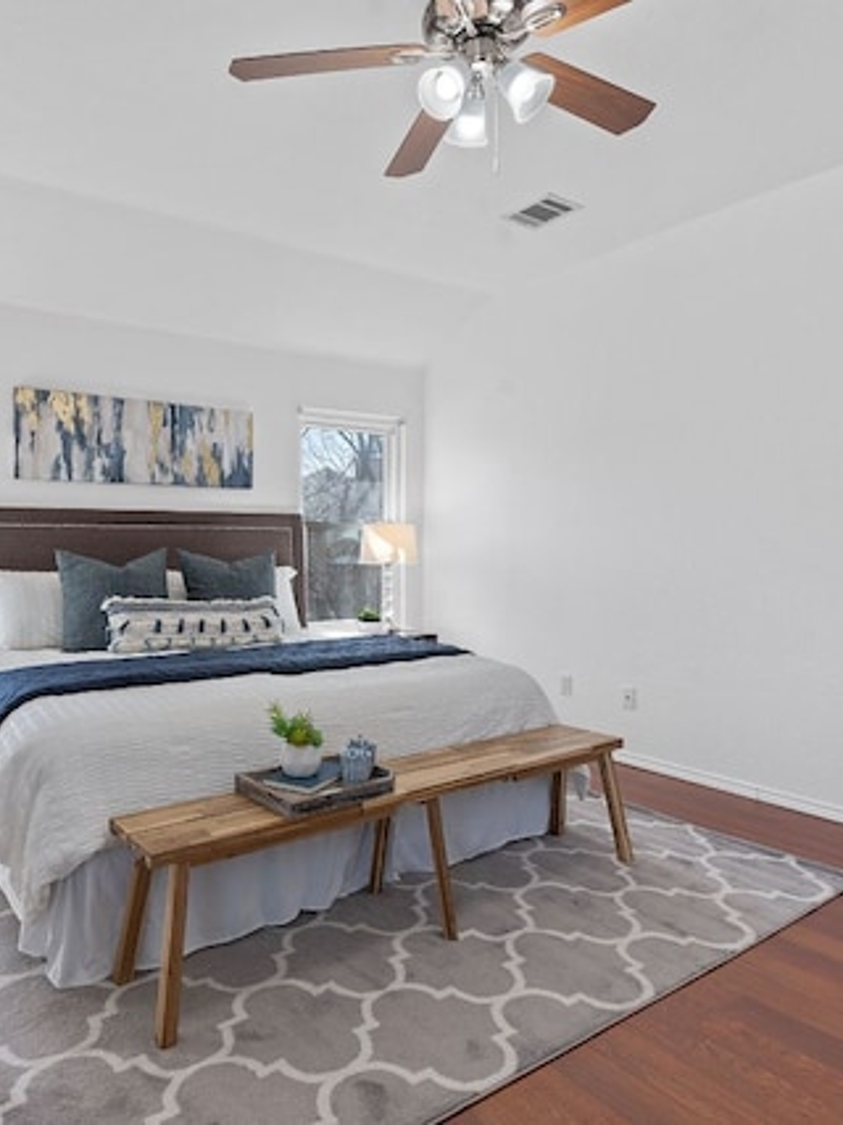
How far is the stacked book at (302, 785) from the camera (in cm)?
231.8
